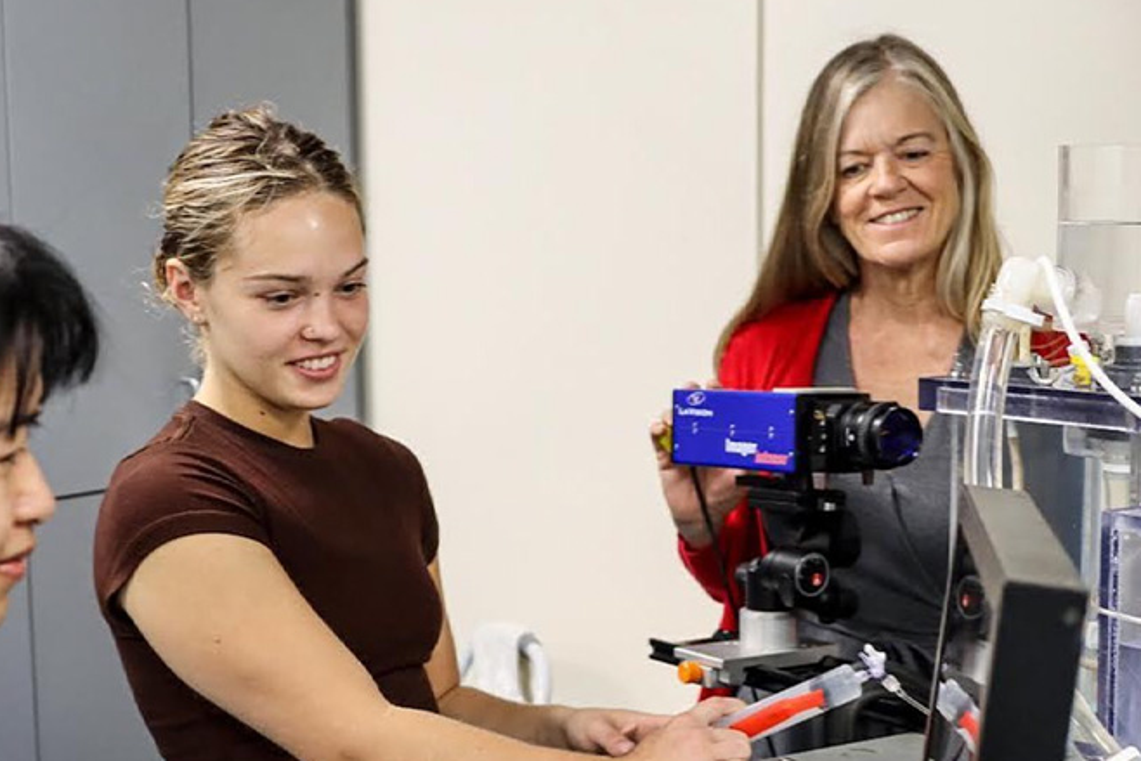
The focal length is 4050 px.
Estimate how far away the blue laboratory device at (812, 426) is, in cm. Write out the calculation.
Endpoints: (672, 433), (923, 433)
True size ≈ 17.8 cm
Size in pixels = 923 - 672 = 251 px
Depth = focal length * true size / size in pixels = 4050 * 17.8 / 251 = 287.2 cm
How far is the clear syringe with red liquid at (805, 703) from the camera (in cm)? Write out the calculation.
Endpoints: (734, 731), (867, 673)
True size ≈ 9.8 cm
Size in pixels = sqrt((867 - 734)^2 + (731 - 673)^2) = 145 px
Depth = focal length * true size / size in pixels = 4050 * 9.8 / 145 = 273.7 cm
